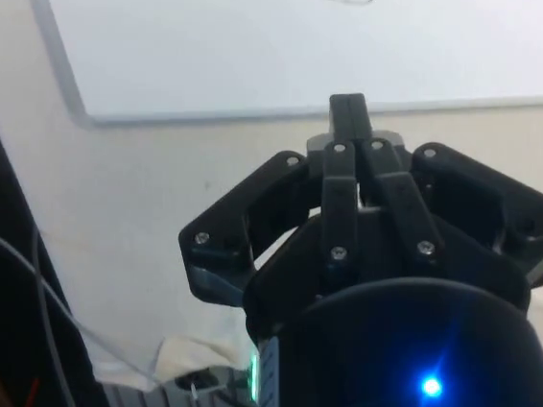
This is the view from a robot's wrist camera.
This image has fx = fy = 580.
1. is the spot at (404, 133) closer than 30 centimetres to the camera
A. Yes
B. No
B. No
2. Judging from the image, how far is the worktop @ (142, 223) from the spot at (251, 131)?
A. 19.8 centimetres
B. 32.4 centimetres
A. 19.8 centimetres
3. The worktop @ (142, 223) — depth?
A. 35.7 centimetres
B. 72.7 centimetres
B. 72.7 centimetres
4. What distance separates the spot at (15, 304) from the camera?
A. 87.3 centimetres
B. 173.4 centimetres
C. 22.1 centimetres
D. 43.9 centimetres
A. 87.3 centimetres
